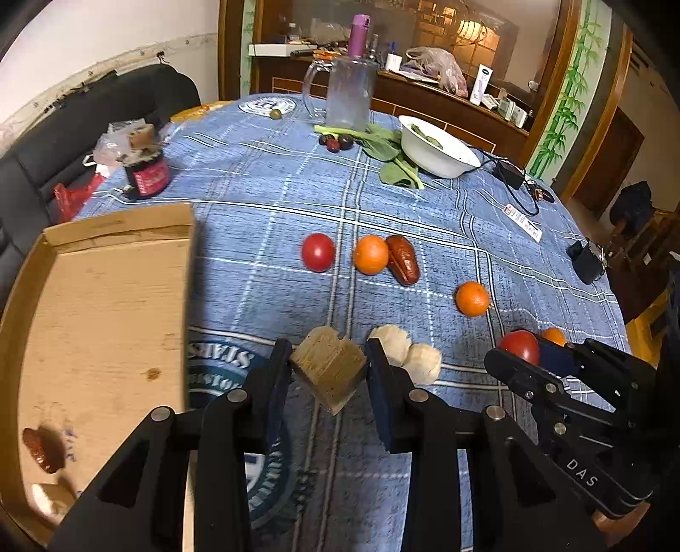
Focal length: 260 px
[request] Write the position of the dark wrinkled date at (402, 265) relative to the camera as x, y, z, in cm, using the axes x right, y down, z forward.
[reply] (6.4, -1.1, 21.7)
